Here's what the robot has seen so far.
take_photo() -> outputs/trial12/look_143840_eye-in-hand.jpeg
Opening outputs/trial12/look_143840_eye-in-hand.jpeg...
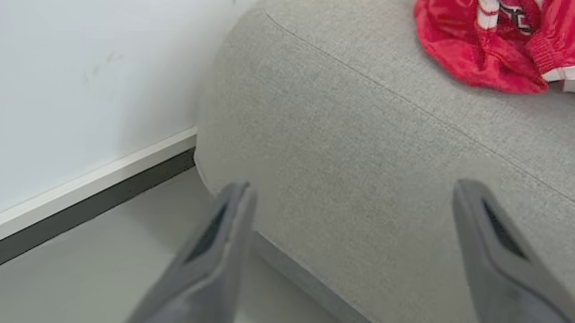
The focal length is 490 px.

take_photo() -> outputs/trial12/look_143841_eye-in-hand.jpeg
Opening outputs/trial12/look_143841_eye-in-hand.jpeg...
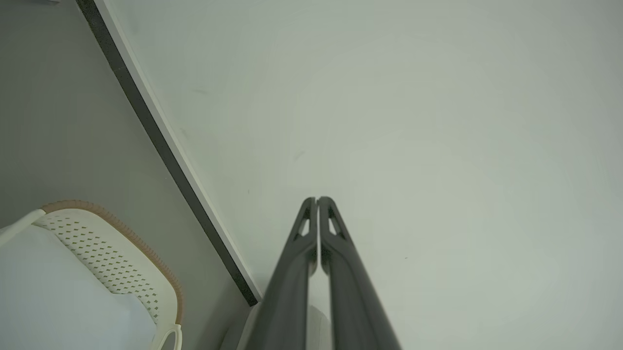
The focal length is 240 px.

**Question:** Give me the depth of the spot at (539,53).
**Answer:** roughly 450 mm

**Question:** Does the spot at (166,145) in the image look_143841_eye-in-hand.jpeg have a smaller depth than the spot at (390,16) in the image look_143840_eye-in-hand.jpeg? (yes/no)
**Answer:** no

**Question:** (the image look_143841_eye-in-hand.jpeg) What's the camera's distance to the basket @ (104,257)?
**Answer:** roughly 383 mm

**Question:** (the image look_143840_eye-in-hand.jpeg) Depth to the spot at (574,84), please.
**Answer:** roughly 393 mm

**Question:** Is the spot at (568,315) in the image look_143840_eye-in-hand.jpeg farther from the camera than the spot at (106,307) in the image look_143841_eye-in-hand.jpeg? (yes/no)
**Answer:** no

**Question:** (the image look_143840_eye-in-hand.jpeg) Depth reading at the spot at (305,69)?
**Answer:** roughly 448 mm

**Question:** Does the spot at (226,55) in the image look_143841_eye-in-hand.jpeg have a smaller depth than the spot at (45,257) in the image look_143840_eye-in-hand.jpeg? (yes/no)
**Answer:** yes

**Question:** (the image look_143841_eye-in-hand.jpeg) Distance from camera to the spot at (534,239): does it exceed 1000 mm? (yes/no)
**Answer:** no

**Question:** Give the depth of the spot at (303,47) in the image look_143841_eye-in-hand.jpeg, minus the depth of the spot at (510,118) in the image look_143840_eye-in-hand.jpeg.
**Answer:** 107 mm

